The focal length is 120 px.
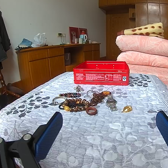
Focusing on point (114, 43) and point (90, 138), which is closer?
point (90, 138)

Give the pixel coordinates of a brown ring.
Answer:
(91,111)

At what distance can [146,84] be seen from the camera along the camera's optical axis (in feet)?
1.513

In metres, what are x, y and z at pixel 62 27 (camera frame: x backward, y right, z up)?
(-2.543, -0.572, 1.329)

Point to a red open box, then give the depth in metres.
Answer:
(101, 73), 0.481 metres

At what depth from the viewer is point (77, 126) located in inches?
9.97

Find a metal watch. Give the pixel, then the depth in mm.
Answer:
(111, 103), 332 mm

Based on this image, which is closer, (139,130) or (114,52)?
(139,130)

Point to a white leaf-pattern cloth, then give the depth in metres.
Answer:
(109, 139), 0.204 metres

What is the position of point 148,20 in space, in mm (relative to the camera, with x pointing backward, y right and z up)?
(-2723, 1871, 1957)

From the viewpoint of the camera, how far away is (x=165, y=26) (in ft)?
8.084

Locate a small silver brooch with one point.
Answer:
(78, 88)

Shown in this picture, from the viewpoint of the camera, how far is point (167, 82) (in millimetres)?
769

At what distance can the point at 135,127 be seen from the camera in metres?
0.225

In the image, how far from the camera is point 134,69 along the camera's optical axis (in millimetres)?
977

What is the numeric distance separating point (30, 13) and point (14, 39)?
0.591 meters

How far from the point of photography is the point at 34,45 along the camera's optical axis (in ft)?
5.822

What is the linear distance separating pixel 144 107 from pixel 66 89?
12.08 inches

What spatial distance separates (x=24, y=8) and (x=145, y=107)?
2397 millimetres

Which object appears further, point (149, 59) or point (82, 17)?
point (82, 17)

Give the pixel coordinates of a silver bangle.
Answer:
[59,99]

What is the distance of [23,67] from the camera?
1750 mm

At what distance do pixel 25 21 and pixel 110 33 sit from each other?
332.1cm
